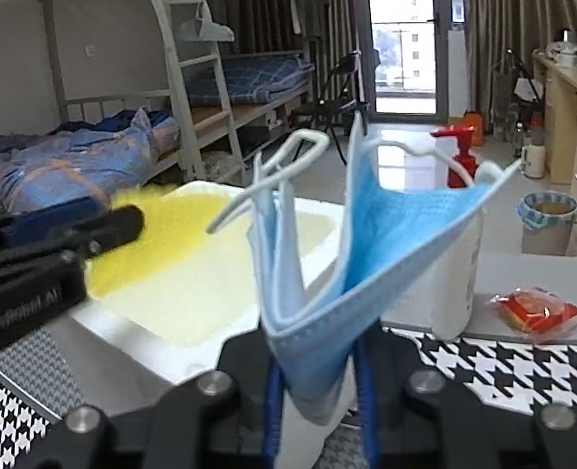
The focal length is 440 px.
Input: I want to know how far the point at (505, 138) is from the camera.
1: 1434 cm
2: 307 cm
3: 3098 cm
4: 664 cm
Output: 2: 307 cm
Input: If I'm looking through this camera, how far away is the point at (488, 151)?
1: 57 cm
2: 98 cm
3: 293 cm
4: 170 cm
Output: 3: 293 cm
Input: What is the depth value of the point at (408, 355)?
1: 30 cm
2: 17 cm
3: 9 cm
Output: 3: 9 cm
